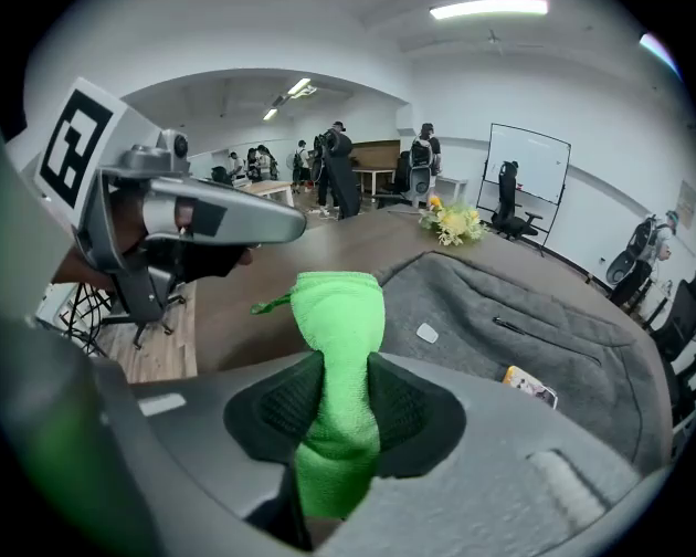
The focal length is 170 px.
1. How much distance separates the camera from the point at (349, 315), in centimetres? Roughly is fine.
10 cm or so.
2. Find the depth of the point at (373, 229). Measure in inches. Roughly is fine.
Around 19 in.
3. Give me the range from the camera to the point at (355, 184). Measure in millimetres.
Estimated at 1237 mm.
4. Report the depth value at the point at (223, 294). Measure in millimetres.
It's roughly 271 mm from the lens.
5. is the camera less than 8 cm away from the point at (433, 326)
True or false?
false
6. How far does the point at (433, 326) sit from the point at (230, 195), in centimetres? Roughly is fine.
They're about 22 cm apart.
